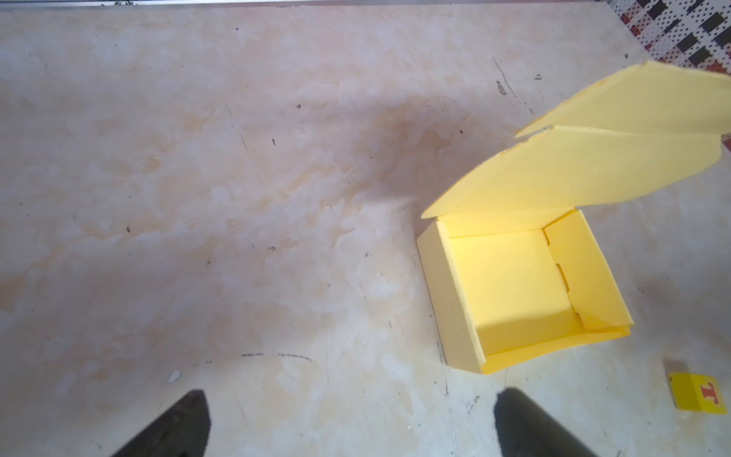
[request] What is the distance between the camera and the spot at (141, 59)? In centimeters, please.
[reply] The camera sees the spot at (141, 59) at a depth of 26.4 centimeters.
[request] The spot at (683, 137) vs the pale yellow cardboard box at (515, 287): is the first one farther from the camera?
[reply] No
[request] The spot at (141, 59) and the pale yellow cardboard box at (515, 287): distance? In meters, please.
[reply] The real-world distance between the spot at (141, 59) and the pale yellow cardboard box at (515, 287) is approximately 0.393 meters.
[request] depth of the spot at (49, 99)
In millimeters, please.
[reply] The camera sees the spot at (49, 99) at a depth of 227 millimeters.
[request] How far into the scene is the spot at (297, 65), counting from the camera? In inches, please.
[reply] The z-distance from the camera to the spot at (297, 65) is 12.3 inches.
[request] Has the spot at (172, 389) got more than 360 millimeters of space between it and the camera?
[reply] No
